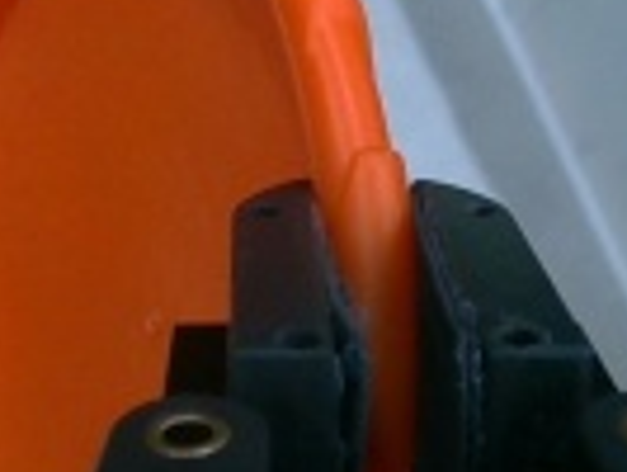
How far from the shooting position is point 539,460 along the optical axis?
0.080 m

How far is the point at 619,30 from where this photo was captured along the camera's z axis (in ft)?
1.705

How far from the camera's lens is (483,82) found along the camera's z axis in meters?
0.563

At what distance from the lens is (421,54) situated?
0.551 metres

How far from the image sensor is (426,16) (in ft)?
1.832

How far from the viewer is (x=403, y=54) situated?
0.545 metres

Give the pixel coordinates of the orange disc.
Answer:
[106,195]

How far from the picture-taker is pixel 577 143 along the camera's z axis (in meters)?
0.565

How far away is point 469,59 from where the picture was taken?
563 millimetres
